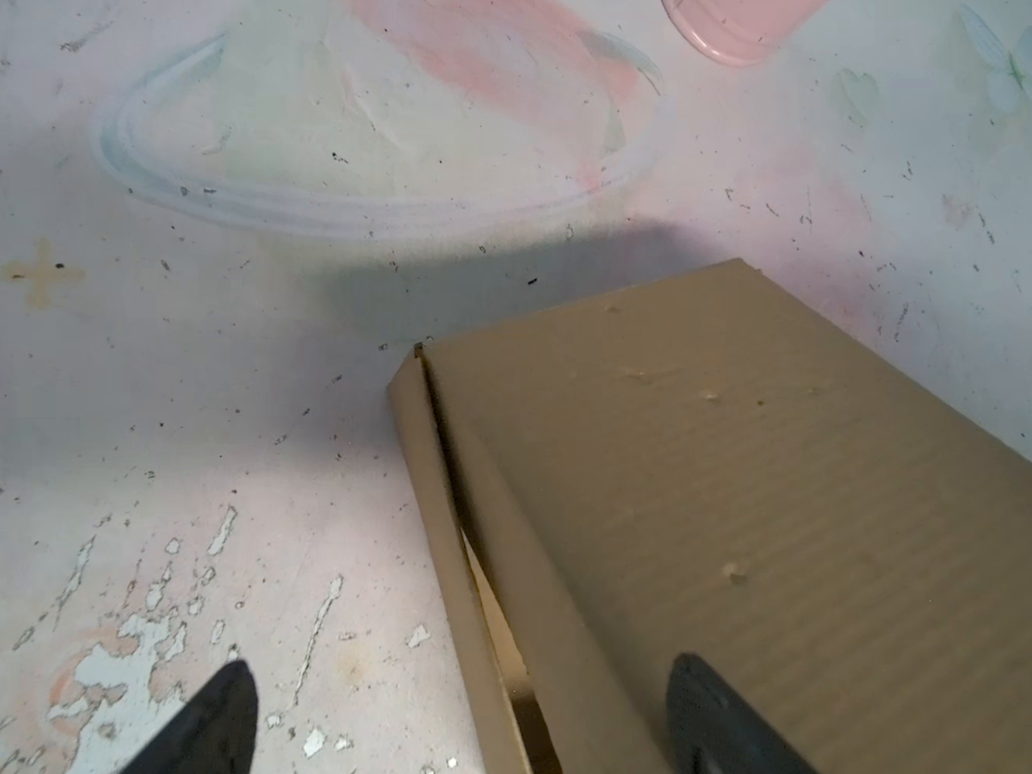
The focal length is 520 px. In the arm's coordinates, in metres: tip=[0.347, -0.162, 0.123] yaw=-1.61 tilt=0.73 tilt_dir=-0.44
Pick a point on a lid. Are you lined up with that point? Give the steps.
Lid: at (782, 473)
Where the gripper would land if lowered vertically: (352, 582)
Offset right in the image: about 0.096 m
Offset up in the image: about 0.035 m
Image right, in the arm's axes = (cos(yaw), sin(yaw)) = (cos(-1.61), sin(-1.61)) = (-0.039, -0.999)
Image up, in the arm's axes = (-sin(yaw), cos(yaw)) = (0.999, -0.039)
Move = offset right * image right + offset up * image up = 0.096 * (-0.039, -0.999) + 0.035 * (0.999, -0.039) = (0.031, -0.097) m
Goal = tip + move = (0.347, -0.162) + (0.031, -0.097) = (0.378, -0.259) m
Distance to move = sqrt(0.031^2 + (-0.097)^2) = 0.102 m
Lined up (within 0.02 m)? 0.102 >= 0.02, so no
